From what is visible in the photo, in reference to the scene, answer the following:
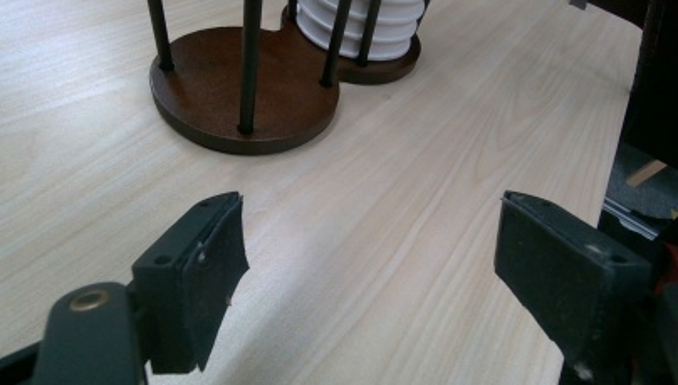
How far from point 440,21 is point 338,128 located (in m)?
0.197

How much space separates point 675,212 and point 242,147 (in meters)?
1.721

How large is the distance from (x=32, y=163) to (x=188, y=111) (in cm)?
7.1

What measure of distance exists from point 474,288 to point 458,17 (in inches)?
11.30

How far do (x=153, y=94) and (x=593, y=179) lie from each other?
0.274 meters

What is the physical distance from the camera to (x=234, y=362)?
12.9 centimetres

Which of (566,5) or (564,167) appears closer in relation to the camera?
(564,167)

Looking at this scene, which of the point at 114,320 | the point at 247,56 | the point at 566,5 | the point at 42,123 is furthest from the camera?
the point at 566,5

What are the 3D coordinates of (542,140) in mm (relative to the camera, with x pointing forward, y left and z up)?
(256, -143, 37)

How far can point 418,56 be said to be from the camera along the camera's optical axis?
26.8cm

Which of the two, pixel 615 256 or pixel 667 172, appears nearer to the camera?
pixel 615 256

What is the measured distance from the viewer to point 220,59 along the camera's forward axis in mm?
213

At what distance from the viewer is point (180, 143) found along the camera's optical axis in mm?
183

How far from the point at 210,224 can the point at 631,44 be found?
0.520m

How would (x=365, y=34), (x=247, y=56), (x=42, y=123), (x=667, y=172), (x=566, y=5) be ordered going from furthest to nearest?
(x=667, y=172)
(x=566, y=5)
(x=365, y=34)
(x=42, y=123)
(x=247, y=56)

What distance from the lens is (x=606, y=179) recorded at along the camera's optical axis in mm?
244

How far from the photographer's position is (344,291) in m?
0.154

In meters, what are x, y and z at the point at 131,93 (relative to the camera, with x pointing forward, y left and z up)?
(0.197, 0.114, 0.055)

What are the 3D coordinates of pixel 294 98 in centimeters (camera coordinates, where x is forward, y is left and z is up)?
(20.6, 2.5, 5.4)

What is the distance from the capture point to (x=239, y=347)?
0.433 feet

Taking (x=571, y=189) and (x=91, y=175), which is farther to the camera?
(x=571, y=189)

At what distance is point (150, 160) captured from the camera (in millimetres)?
173

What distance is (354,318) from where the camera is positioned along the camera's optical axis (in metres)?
0.148
